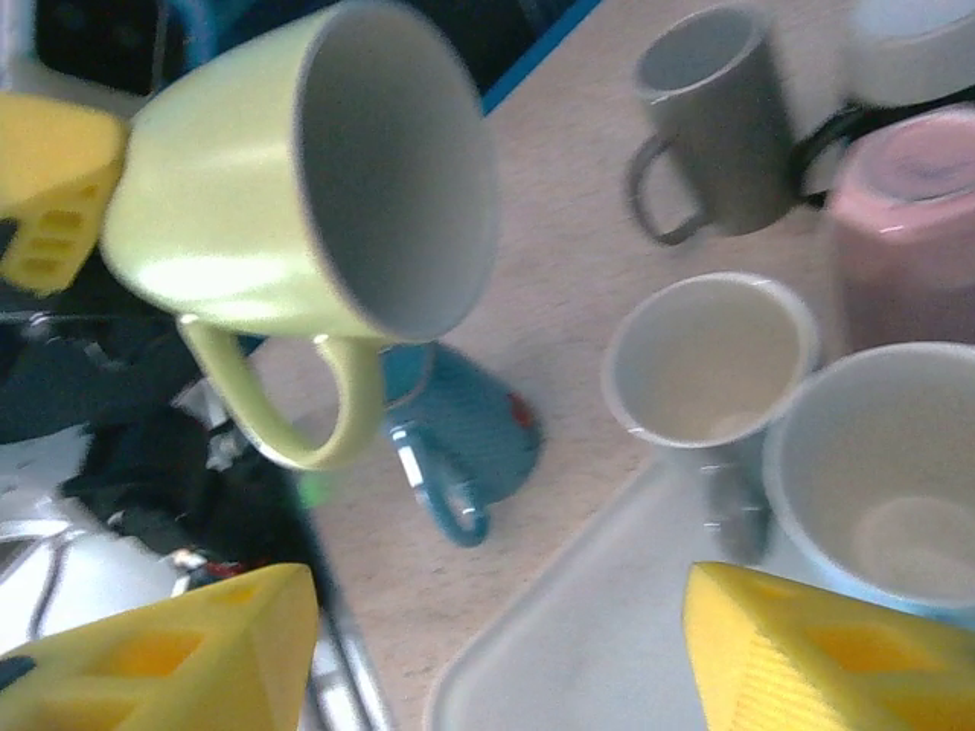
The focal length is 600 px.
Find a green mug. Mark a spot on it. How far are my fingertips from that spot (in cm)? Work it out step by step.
Where the fingertips would meet: pixel (498, 593), depth ≈ 9.3 cm
Green mug: pixel (367, 133), depth ≈ 17.6 cm
Forward = object depth - fingertip depth = 17.6 - 9.3 = 8.3 cm
Right of the fingertips ≈ -3.8 cm
Down from the fingertips ≈ -10.5 cm
Total distance = sqrt(forward^2 + right^2 + down^2) = sqrt(8.3^2 + (-3.8)^2 + (-10.5)^2) = 13.9 cm
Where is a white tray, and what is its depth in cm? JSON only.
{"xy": [584, 654], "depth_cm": 30.0}
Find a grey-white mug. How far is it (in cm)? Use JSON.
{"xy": [709, 87], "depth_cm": 31.1}
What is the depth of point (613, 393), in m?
0.249
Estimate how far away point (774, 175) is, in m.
0.356
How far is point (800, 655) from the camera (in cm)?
6.3
